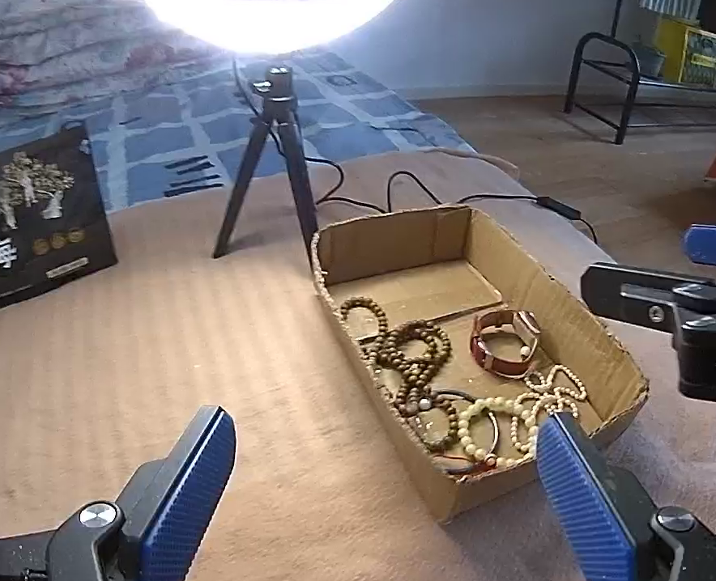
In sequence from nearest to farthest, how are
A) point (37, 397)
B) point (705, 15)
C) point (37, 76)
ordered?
point (37, 397)
point (37, 76)
point (705, 15)

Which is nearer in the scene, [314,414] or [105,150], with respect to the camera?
[314,414]

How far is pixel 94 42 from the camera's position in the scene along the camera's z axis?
89.4 cm

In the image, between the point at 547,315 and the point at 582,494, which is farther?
the point at 547,315

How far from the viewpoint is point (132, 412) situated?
0.349 m

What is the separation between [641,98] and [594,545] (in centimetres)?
257.2

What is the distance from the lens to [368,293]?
45.2cm

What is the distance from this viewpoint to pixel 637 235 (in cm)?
116.5

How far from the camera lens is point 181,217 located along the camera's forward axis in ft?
1.833

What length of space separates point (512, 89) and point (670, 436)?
1.973m

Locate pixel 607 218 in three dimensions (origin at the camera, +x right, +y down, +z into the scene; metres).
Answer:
(0.677, -0.198, 1.232)

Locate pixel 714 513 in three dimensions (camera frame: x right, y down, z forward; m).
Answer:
(0.265, 0.169, 0.275)

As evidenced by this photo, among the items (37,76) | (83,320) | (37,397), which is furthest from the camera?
(37,76)

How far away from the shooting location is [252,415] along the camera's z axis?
355 millimetres

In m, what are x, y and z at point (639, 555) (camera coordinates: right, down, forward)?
(0.046, 0.044, 0.064)

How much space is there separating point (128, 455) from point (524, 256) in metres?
0.358

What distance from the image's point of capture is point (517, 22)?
70.19 inches

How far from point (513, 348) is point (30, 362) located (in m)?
0.430

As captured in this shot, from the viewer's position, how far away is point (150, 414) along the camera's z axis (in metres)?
0.350

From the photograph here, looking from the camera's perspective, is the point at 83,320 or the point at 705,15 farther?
the point at 705,15

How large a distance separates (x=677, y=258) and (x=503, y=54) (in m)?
1.209

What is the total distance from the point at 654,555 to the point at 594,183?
1523 millimetres

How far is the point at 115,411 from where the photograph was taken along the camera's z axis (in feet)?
1.141
